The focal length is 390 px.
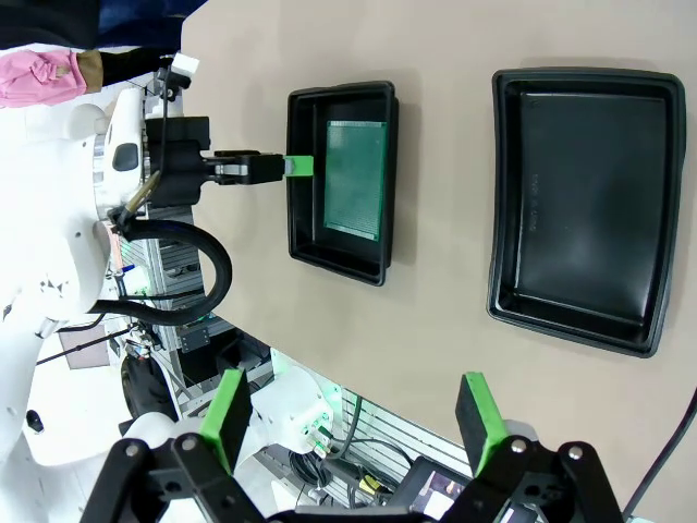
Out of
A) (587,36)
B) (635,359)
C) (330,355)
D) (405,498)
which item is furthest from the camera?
(405,498)

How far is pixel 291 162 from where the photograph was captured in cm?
39.3

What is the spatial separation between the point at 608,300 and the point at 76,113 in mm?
2015

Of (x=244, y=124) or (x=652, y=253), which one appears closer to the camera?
(x=652, y=253)

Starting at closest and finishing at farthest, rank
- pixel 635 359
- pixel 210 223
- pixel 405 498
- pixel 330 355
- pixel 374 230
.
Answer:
pixel 635 359 < pixel 374 230 < pixel 330 355 < pixel 405 498 < pixel 210 223

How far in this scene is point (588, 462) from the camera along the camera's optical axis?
0.266 ft

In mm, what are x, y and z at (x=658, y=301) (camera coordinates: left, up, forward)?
(-207, -19, 201)

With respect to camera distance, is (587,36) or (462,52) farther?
(462,52)

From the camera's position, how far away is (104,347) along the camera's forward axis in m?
2.439

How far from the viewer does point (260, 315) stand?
623mm

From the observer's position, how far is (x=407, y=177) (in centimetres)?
35.6

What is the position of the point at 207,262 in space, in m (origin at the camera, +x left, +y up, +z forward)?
(0.273, 0.020, 0.722)

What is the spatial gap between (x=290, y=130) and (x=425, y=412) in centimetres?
34.7

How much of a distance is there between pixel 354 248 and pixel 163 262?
1.507 meters

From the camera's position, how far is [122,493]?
0.072 metres

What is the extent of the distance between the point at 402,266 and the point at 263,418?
493 mm

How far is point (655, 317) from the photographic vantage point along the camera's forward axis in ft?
0.670

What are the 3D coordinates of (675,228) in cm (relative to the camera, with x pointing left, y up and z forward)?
(-20.5, 2.8, 18.1)

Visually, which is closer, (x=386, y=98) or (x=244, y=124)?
(x=386, y=98)

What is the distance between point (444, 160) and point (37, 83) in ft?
8.329

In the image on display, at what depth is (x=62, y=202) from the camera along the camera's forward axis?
270 millimetres

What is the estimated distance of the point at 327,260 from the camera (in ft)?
1.391

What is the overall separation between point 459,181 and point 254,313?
0.431m
